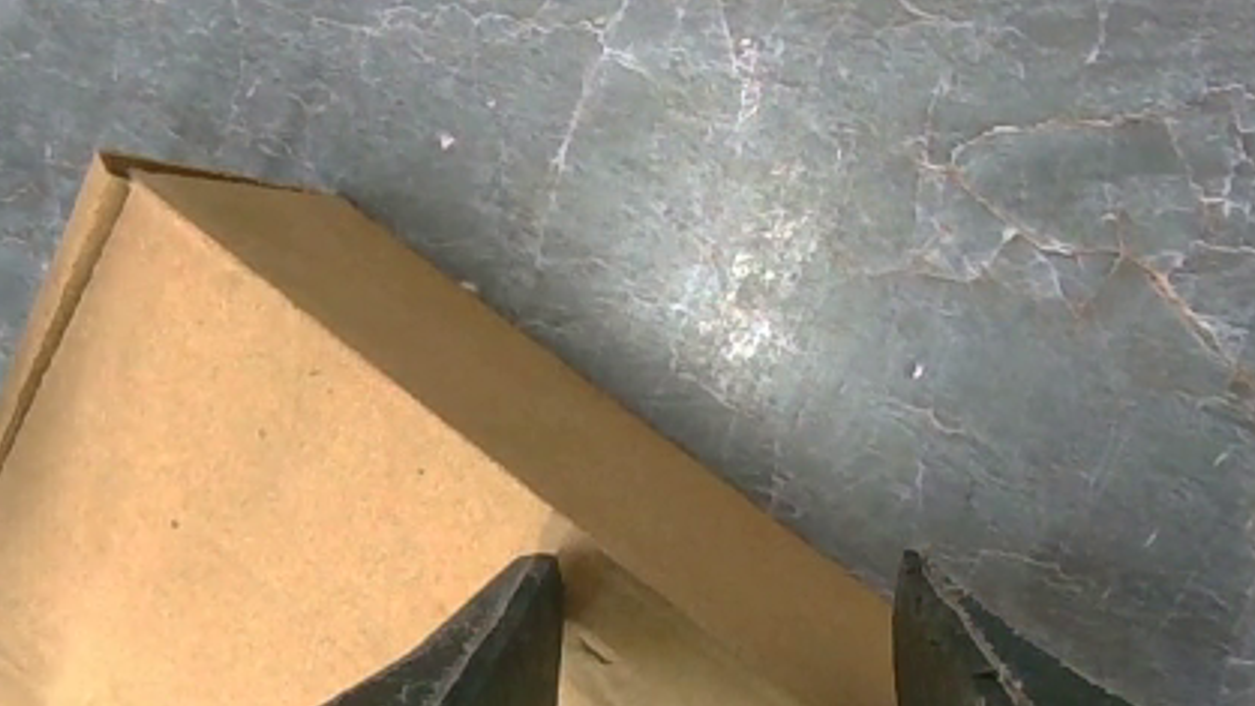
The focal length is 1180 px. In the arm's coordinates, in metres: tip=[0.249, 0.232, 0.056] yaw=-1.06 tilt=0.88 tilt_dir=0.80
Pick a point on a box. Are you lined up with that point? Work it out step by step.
Box: pixel (271, 443)
Spot straight below the gripper: (744, 577)
Gap right in the picture ≈ -0.066 m
Gap up in the picture ≈ 0.017 m
Picture right, in the arm's axes = (cos(yaw), sin(yaw)) = (cos(-1.06), sin(-1.06)) = (0.489, -0.872)
Picture up, in the arm's axes = (-sin(yaw), cos(yaw)) = (0.872, 0.489)
Move = gap right * picture right + gap up * picture up = -0.066 * (0.489, -0.872) + 0.017 * (0.872, 0.489) = (-0.017, 0.066) m
Goal = tip + move = (0.249, 0.232) + (-0.017, 0.066) = (0.232, 0.298) m
Distance to move = sqrt((-0.017)^2 + 0.066^2) = 0.068 m
Lined up (within 0.02 m)? 0.068 >= 0.02, so no
